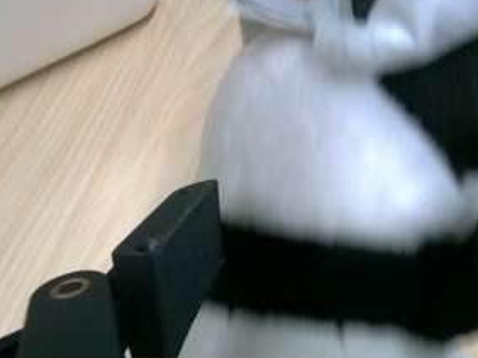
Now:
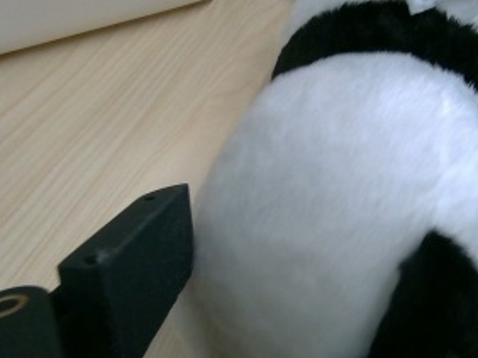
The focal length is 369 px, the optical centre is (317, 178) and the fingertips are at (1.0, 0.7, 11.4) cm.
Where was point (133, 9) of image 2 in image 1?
[65, 46]
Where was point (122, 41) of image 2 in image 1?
[62, 82]
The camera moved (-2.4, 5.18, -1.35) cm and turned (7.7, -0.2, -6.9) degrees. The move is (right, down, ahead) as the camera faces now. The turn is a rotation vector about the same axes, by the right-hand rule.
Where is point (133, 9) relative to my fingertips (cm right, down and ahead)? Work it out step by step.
In image 1: (65, 46)
Lens distortion: small
Without the rotation = (65, 46) rotated by (-7.7, 0.2, 6.9) degrees = (91, 72)
Parallax in y = 72 - 9 = 63 px
Pixels from centre = 72 - 178 = -106 px
Depth = (focal length · move down - pixels from centre · move ahead) / parallax = (369 · 5.18 - (-106) · (-1.35)) / 63 = (1911.42 - 143.1) / 63 = 1768.32 / 63 = 28.1 cm
Right of the camera ≈ -14.2 cm
Down from the camera ≈ -13.0 cm
Offset = (right, down, depth) - fingertips = (-14.2, -13.0, 28.1) - (1.0, 0.7, 11.4) = (-15.2, -13.7, 16.7) cm
Between the fingers? no
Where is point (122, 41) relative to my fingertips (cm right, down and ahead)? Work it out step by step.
In image 1: (62, 82)
Lens distortion: small
Without the rotation = (62, 82) rotated by (-7.7, 0.2, 6.9) degrees = (82, 105)
Parallax in y = 105 - 41 = 64 px
Pixels from centre = 105 - 178 = -73 px
Depth = (focal length · move down - pixels from centre · move ahead) / parallax = (369 · 5.18 - (-73) · (-1.35)) / 64 = (1911.42 - 98.55) / 64 = 1812.87 / 64 = 28.3 cm
Right of the camera = (x - centre x) · depth / focal length = (122 - 317) · 28.3 / 369 = -15.0 cm
Down from the camera = (y - centre y) · depth / focal length = (41 - 178) · 28.3 / 369 = -10.5 cm
Offset = (right, down, depth) - fingertips = (-15.0, -10.5, 28.3) - (1.0, 0.7, 11.4) = (-16.0, -11.2, 16.9) cm
Between the fingers? no
